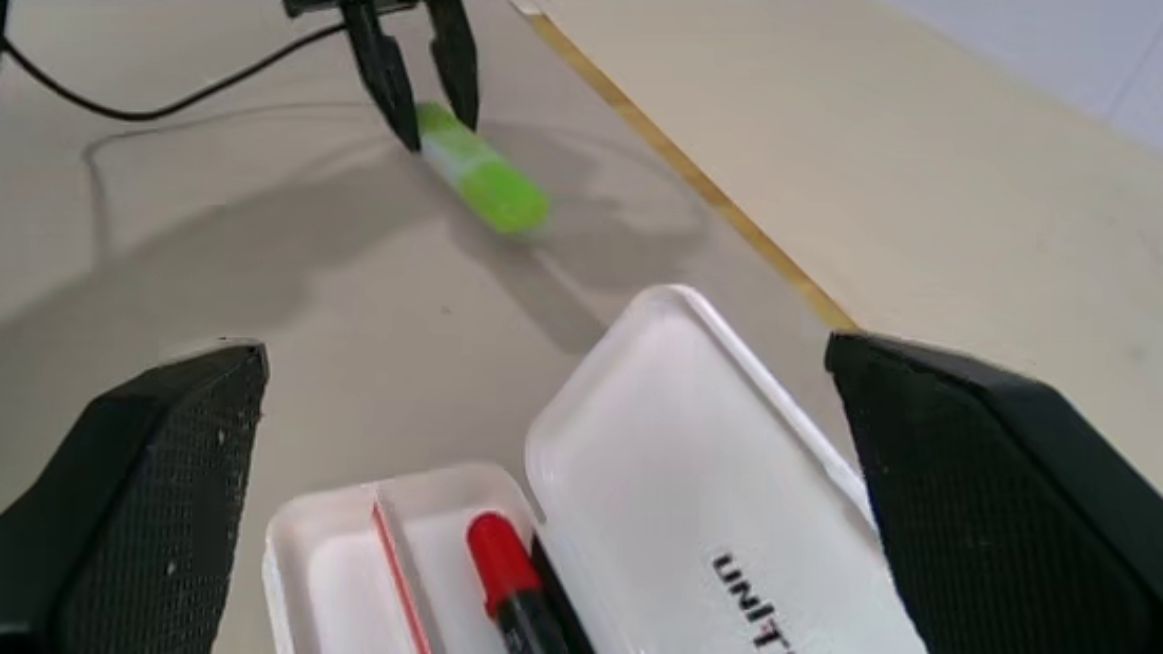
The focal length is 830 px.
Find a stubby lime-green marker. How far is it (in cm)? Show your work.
Position in the image: (492, 188)
Endpoints: (457, 191), (493, 150)
Apparent size = √((493 - 457)² + (191 - 150)²) = 55 px
Real size ≈ 2.6 cm
Depth = focal length · real size / apparent size = 830 · 2.6 / 55 = 39.2 cm
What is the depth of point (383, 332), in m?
0.36
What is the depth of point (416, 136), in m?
0.39
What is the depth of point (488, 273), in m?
0.40
